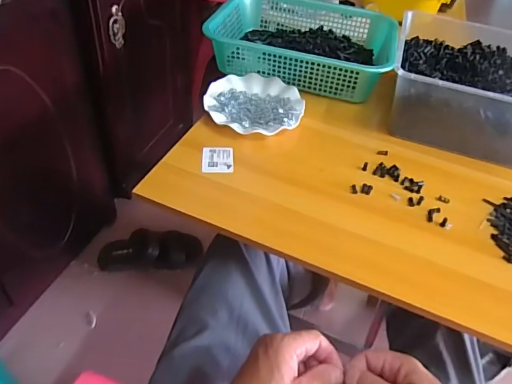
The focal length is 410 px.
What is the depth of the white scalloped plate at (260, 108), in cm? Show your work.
Edges: (203, 101), (304, 107)
True size ≈ 19.5 cm
Size in the image = √((304 − 203)² + (107 − 101)²) = 101 px
Distance = focal length × true size ÷ size in the image = 410 × 19.5 ÷ 101 = 79.2 cm
